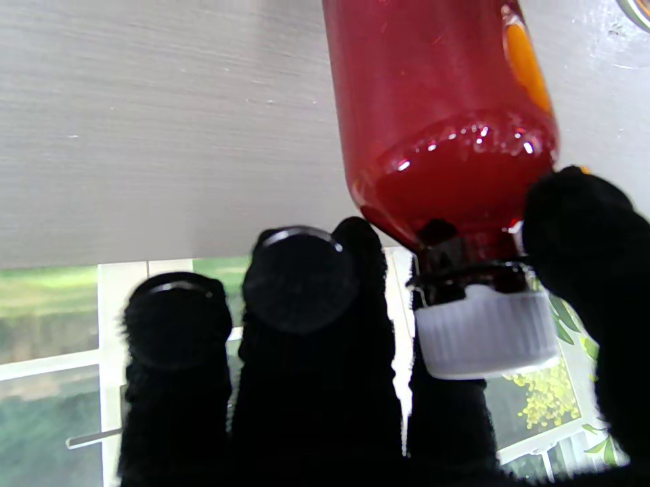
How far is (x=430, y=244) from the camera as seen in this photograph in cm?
8.6

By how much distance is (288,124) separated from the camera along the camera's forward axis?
8.14 inches

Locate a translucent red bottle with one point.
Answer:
(440,116)

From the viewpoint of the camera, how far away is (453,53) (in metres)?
0.079

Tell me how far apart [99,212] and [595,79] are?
0.335m

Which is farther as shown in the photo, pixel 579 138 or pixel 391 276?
pixel 391 276

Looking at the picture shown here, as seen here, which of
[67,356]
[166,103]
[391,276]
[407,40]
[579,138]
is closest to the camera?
[407,40]

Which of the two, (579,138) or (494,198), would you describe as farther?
(579,138)

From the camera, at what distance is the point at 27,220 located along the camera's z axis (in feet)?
0.830

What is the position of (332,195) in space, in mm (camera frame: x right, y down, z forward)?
(7, -40, 307)

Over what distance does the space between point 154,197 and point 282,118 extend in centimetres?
11.5

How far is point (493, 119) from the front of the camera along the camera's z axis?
0.075 meters

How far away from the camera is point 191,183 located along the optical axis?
24.8cm

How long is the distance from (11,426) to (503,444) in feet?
1.775

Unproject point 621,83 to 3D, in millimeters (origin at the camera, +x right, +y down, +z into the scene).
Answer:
(188, -102, 228)

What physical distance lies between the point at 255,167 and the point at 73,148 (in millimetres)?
100

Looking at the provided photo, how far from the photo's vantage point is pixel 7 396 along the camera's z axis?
0.301 m

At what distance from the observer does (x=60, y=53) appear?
141mm
